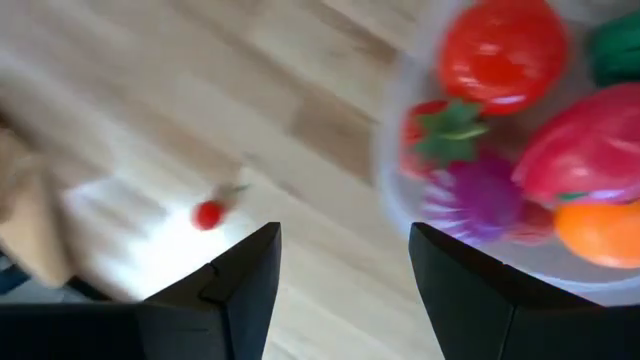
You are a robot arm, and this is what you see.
The gap between the jaw tips and the strawberry at [439, 130] is about 9 centimeters.
In the tool frame, the up-or-down offset from the tool line to the red tomato at [500, 45] is 6 centimeters up.
The lateral move that lines the hand up with the red tomato at [500, 45] is 6 centimeters right.
From the look of it, the red tomato at [500, 45] is 13 centimeters from the camera.
Moving straight along its axis, the tool tip reaches the level of the small red cherry at [208, 214] after 14 centimeters.
Relative to my fingers, the small red cherry at [208, 214] is on my left.
